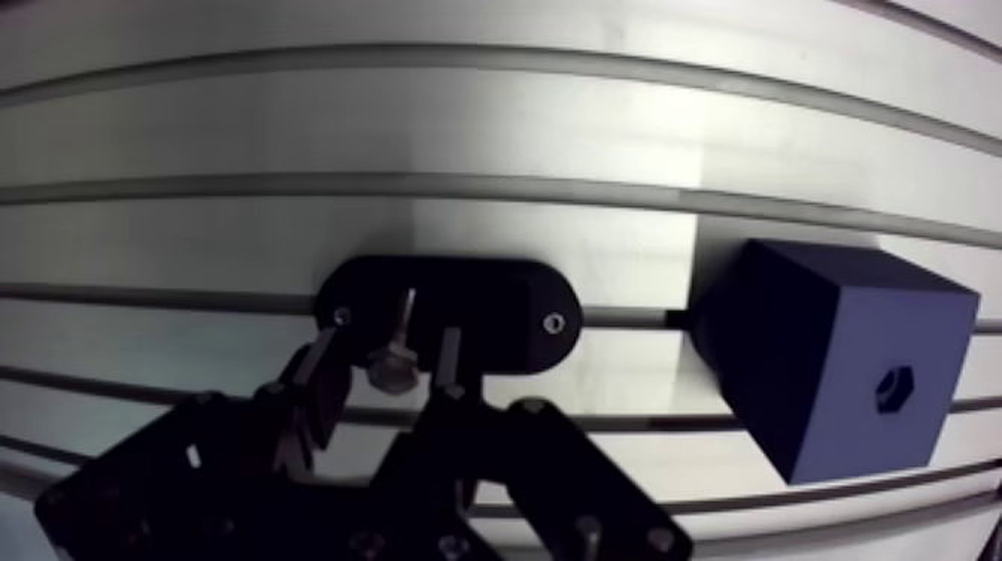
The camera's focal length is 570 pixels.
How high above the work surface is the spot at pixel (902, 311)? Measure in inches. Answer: 2.7
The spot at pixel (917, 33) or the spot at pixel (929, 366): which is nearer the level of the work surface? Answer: spot at pixel (917, 33)
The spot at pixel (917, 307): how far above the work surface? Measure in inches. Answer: 2.7
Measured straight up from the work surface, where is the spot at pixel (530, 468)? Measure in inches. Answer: 4.5
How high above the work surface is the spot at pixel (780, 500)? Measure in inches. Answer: 0.0
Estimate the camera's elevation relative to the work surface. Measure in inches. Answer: 8.5
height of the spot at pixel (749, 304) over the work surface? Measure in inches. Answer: 0.6
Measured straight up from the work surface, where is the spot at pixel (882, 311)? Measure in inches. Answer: 2.7
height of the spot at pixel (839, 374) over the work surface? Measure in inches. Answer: 2.7
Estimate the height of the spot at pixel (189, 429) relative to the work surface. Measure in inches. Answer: 4.4
